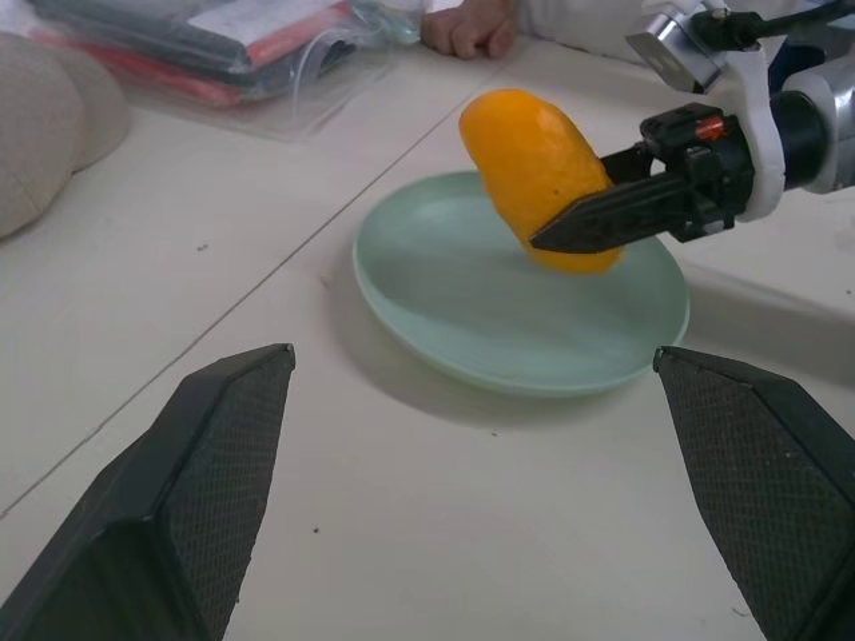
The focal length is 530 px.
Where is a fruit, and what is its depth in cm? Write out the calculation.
Pixel: (539, 166)
Edge pixels: (495, 207), (596, 157)
Size in the image = sqrt((596 - 495)^2 + (207 - 157)^2) = 113 px
True size: about 5.1 cm
Depth = focal length * true size / size in the image = 530 * 5.1 / 113 = 23.9 cm
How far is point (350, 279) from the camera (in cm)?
30.1
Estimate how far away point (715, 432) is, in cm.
8.3
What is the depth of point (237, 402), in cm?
7.4
